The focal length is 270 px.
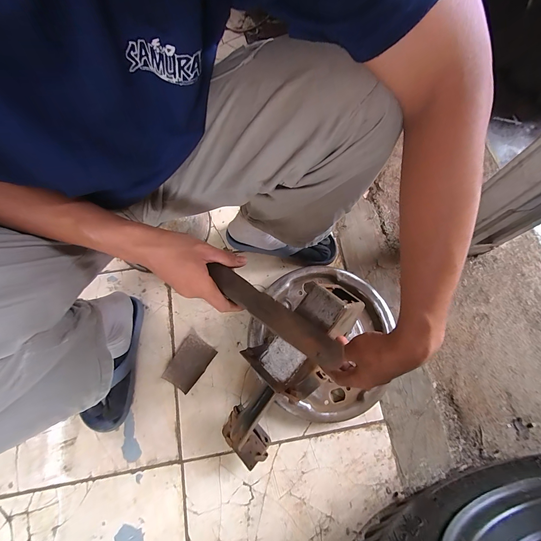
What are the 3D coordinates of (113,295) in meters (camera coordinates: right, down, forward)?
(-0.305, 0.048, 0.530)

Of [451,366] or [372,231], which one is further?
[372,231]

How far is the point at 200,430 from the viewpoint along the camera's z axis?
1.761 ft

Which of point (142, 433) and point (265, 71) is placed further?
point (142, 433)

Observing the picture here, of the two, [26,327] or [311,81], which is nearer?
[311,81]

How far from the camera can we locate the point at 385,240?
0.677 meters

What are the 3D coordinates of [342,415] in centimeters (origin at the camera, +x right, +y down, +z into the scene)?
(13.9, 27.8, 52.2)

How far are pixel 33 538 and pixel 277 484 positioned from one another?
0.439m

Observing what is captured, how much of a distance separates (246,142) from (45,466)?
685 millimetres

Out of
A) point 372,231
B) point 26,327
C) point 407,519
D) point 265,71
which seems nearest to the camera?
point 265,71

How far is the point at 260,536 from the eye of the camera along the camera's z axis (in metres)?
0.484

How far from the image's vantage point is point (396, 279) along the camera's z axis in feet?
2.096

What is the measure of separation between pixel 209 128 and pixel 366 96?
0.167 meters

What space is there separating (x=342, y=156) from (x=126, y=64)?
0.651ft

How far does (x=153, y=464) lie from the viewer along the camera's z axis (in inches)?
20.44

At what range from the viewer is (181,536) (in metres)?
0.481

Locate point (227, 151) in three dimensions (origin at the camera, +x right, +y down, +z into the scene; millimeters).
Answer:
(-46, -128, 292)

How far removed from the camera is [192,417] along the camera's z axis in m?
0.544

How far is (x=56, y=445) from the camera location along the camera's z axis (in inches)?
20.73

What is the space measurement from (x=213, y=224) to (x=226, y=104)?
16.71 inches

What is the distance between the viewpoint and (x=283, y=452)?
523mm

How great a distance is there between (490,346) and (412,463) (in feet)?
0.998

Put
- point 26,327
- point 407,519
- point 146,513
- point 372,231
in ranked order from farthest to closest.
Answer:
point 372,231 → point 146,513 → point 407,519 → point 26,327
